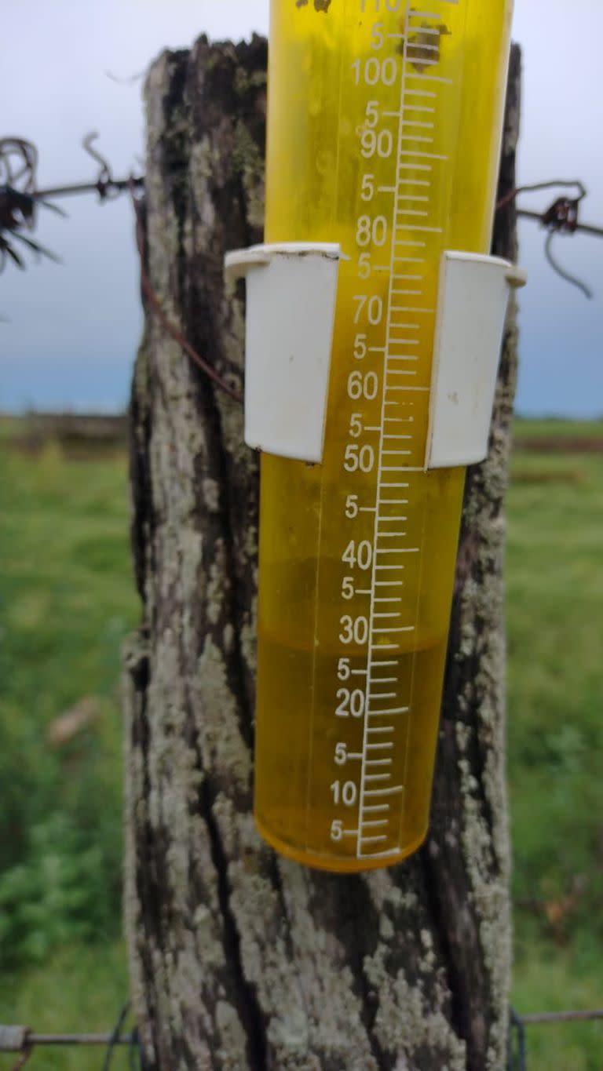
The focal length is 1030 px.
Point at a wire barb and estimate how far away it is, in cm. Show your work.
Location: (557, 220)
Endpoints: (541, 182), (590, 298)
Size in the image = √((590 - 541)² + (298 - 182)²) = 126 px
True size ≈ 2.8 cm
Depth = focal length · true size / size in the image = 1030 · 2.8 / 126 = 22.9 cm
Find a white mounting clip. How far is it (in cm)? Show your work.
Location: (311, 345)
Endpoints: (246, 340), (499, 358)
Size in the image = √((499 - 246)² + (358 - 340)²) = 254 px
True size ≈ 4.4 cm
Depth = focal length · true size / size in the image = 1030 · 4.4 / 254 = 17.8 cm
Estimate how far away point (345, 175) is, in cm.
17.4
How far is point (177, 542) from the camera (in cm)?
22.0
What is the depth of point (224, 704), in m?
0.217
